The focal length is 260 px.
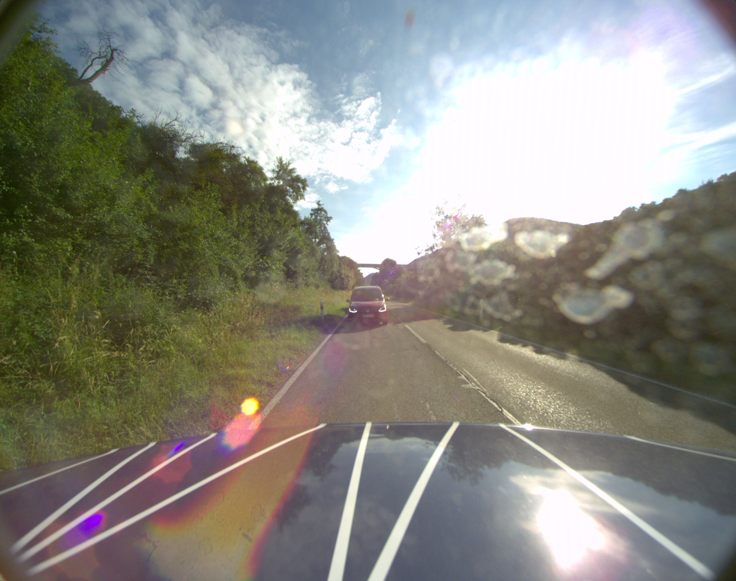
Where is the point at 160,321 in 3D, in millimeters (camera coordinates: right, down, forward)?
(-3659, 498, 4517)

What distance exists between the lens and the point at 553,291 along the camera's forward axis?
12.2 metres

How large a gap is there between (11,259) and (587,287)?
15.7 m

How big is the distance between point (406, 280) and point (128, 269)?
41.8 m

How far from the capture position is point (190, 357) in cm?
497

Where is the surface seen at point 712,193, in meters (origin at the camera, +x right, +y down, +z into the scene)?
(7.89, -2.30, 5.95)

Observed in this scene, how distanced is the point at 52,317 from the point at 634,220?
13.1m

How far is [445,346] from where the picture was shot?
7.45 m

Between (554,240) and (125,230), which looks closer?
(125,230)

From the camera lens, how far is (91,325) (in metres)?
4.05

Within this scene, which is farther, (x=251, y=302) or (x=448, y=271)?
(x=448, y=271)

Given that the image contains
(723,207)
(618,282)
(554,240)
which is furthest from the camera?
(554,240)

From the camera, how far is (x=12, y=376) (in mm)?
2775

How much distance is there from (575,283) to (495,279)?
6461 mm

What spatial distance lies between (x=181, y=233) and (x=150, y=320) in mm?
4673

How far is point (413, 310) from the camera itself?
2105 centimetres

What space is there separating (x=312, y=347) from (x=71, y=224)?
594cm

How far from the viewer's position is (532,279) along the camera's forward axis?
13014 millimetres

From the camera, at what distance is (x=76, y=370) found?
10.5ft

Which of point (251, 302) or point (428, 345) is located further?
point (251, 302)

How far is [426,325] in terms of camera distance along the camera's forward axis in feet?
38.3

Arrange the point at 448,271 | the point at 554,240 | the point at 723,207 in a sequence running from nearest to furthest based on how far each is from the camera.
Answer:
the point at 723,207 → the point at 554,240 → the point at 448,271

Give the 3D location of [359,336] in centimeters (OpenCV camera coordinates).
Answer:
(-35, 157, 937)
